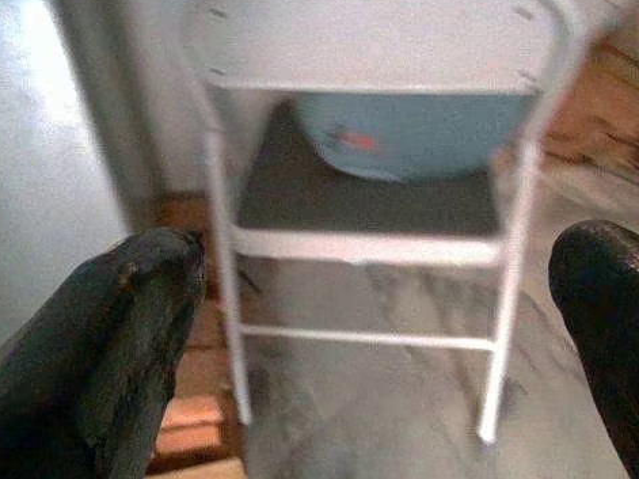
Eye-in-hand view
Q: Tell me which of the folding chair @ (376, 31) and pixel (444, 428) sits nearer to the lens. If something is missing from the image, reply 'NOT_FOUND'.
A: The folding chair @ (376, 31) is closest.
